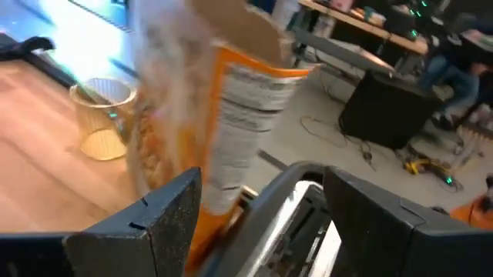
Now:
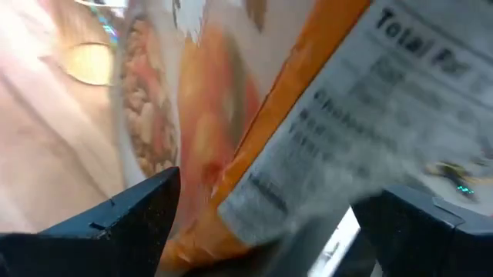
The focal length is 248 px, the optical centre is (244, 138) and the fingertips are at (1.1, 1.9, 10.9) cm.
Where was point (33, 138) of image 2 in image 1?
[75, 208]
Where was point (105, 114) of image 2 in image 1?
[125, 179]
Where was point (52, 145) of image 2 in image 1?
[91, 211]
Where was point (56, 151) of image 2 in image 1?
[94, 214]
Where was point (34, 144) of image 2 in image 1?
[77, 213]
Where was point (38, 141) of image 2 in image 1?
[80, 210]
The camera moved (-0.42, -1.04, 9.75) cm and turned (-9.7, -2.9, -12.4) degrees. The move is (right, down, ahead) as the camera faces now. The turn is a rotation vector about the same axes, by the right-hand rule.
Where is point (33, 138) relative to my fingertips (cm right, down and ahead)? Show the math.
Same point in image 1: (75, 208)
Lens distortion: small
Without the rotation = (75, 208) rotated by (9.7, 2.9, 12.4) degrees = (90, 129)
Disparity in x = 90 - 33 = 57 px
Pixels from centre = 90 - 244 = -154 px
Depth = (focal length × move right - pixels from centre × move ahead) / disparity = (248 × (-0.42) - (-154) × 9.75) / 57 = (-104.16 - (-1501.5)) / 57 = 1397.34 / 57 = 24.5 cm
Right of the camera ≈ -21.2 cm
Down from the camera ≈ 0.0 cm
From the fingertips = (right, down, depth) - fingertips = (-21.2, 0.0, 24.5) - (1.1, 1.9, 10.9) = (-22.3, -1.9, 13.6) cm
Would the fingertips close on that exact spot? no
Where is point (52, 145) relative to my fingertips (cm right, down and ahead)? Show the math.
Same point in image 1: (91, 211)
Lens distortion: small
Without the rotation = (91, 211) rotated by (9.7, 2.9, 12.4) degrees = (104, 135)
Disparity in x = 104 - 52 = 52 px
Pixels from centre = 104 - 244 = -140 px
Depth = (focal length × move right - pixels from centre × move ahead) / disparity = (248 × (-0.42) - (-140) × 9.75) / 52 = (-104.16 - (-1365)) / 52 = 1260.84 / 52 = 24.2 cm
Right of the camera ≈ -19.0 cm
Down from the camera ≈ 0.7 cm
From the fingertips = (right, down, depth) - fingertips = (-19.0, 0.7, 24.2) - (1.1, 1.9, 10.9) = (-20.1, -1.2, 13.3) cm
Would the fingertips close on that exact spot? no
